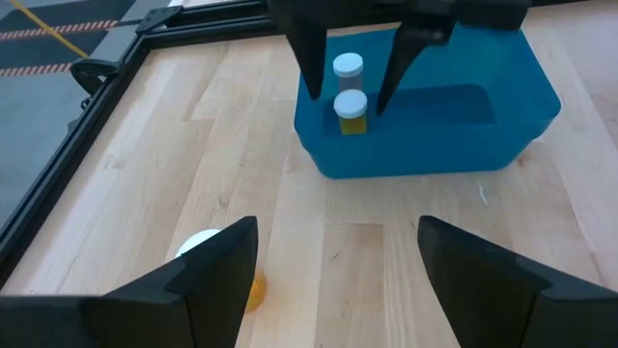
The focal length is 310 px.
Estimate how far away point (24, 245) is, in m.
0.308
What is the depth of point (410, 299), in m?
0.220
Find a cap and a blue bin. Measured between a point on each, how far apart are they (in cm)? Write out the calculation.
Cap: at (351, 101), depth ≈ 25.1 cm
Blue bin: at (475, 102), depth ≈ 30.3 cm
Gap in the image plane ≈ 12.9 cm
Depth gap = 30.3 - 25.1 = 5.2 cm
Straight-line distance = √(gap in the image plane² + depth gap²) = √(12.9² + 5.2²) = 13.9 cm
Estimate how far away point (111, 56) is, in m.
2.194
